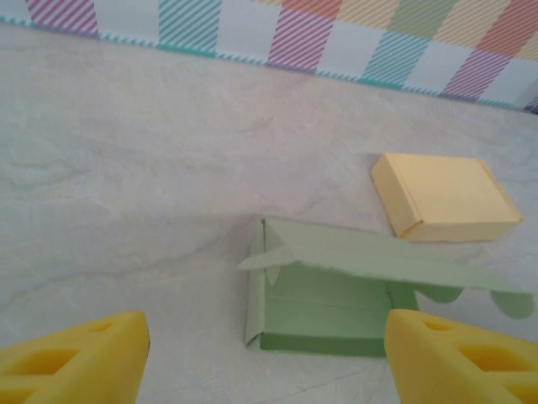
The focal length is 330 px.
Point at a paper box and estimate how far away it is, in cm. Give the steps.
Pixel: (438, 198)
Opposite edges: (379, 195), (512, 203)
Size in pixels = sqrt((512 - 379)**2 + (203 - 195)**2) = 133 px
True size ~ 16.3 cm
Depth = focal length * true size / size in pixels = 330 * 16.3 / 133 = 40.4 cm
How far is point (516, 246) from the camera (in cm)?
42.4
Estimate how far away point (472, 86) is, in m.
0.632
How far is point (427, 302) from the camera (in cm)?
34.4
